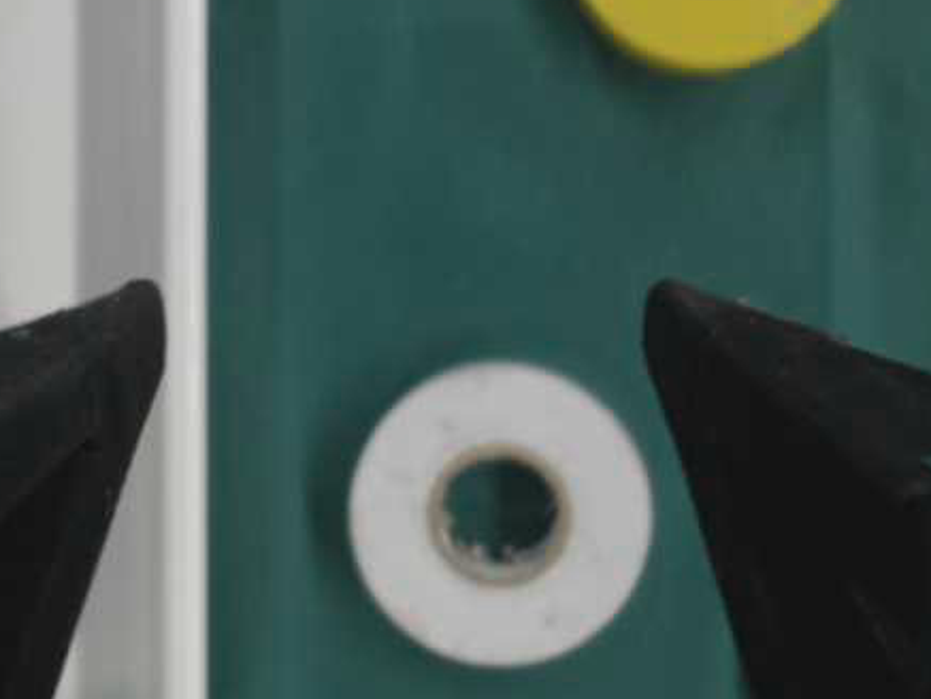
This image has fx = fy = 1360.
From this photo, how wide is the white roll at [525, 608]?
76 mm
